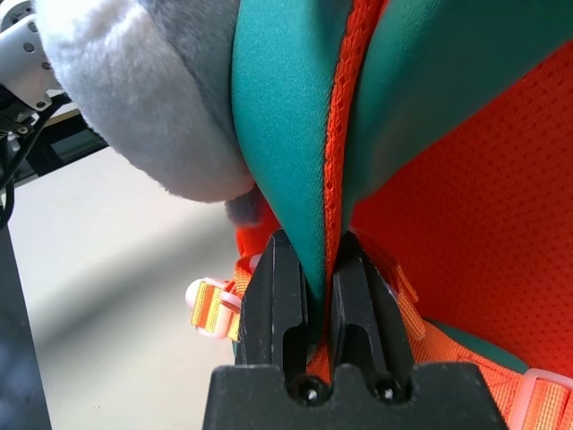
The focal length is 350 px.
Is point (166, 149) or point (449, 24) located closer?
point (449, 24)

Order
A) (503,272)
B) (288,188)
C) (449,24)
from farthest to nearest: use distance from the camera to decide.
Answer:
(503,272), (288,188), (449,24)

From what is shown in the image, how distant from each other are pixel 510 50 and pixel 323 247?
0.198 feet

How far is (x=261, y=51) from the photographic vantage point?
87mm

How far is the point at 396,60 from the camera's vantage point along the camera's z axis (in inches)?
2.81

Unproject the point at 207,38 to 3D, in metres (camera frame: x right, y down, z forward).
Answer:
(-0.021, -0.051, 0.102)

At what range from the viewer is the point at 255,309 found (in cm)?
8.4

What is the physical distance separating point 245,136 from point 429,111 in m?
0.049

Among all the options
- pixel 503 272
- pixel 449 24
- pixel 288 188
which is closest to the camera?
pixel 449 24

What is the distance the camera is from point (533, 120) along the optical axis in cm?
11.8

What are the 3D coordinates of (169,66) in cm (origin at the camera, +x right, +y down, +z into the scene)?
(-3.2, -4.2, 9.9)

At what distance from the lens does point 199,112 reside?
4.17 inches

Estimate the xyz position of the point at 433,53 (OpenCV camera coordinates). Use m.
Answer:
(0.031, -0.032, 0.071)

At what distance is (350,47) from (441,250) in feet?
0.369

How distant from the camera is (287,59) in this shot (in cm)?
8.3

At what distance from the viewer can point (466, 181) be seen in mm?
138

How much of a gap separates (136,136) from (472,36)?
0.093 metres

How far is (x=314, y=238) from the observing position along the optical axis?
3.63 inches

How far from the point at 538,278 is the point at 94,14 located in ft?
0.585

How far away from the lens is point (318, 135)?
8.3 cm

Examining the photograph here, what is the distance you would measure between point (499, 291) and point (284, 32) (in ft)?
0.452

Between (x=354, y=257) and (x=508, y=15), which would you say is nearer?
(x=508, y=15)

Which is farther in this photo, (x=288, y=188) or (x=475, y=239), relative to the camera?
(x=475, y=239)
